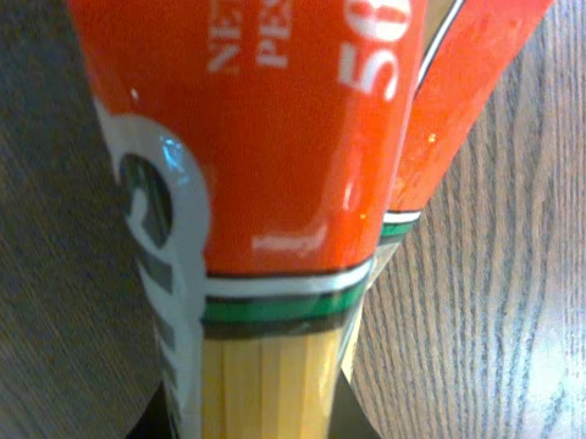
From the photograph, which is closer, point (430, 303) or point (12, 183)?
point (12, 183)

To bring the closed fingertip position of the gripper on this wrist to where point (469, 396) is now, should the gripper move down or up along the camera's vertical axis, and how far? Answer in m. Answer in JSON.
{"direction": "down", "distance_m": 0.025}

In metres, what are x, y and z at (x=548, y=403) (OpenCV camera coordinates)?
(0.088, 0.063, 0.144)

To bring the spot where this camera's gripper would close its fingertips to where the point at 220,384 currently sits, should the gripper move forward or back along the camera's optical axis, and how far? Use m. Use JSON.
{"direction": "back", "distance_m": 0.043}

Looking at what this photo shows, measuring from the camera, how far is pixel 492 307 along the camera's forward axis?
0.127 meters

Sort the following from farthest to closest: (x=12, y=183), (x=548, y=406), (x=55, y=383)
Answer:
(x=548, y=406), (x=55, y=383), (x=12, y=183)

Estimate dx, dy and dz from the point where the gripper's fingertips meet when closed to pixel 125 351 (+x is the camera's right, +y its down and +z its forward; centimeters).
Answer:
(-4.2, 0.6, 2.1)

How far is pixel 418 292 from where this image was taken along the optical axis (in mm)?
121

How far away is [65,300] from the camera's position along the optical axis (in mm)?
108

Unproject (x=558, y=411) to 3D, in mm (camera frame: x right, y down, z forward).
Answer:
(92, 67, 146)

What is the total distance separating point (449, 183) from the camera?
0.111m

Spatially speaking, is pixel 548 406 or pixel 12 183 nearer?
pixel 12 183

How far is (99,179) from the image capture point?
3.85 inches

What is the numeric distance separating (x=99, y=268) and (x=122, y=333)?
0.86 inches

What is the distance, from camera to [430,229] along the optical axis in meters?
0.115

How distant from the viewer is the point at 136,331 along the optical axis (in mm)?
114

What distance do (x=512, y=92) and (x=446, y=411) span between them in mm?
104

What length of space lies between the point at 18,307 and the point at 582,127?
0.533ft

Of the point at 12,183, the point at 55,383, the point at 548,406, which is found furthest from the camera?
the point at 548,406

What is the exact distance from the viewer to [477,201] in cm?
11.4

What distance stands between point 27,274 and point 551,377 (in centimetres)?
16.8

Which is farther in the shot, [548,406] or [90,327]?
[548,406]

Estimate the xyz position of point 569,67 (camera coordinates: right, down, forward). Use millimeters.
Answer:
(69, -38, 104)

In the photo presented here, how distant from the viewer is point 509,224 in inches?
4.63

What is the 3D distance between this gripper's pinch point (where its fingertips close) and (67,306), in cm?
5.9

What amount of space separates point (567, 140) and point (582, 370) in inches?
3.18

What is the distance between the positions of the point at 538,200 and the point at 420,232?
3.4 cm
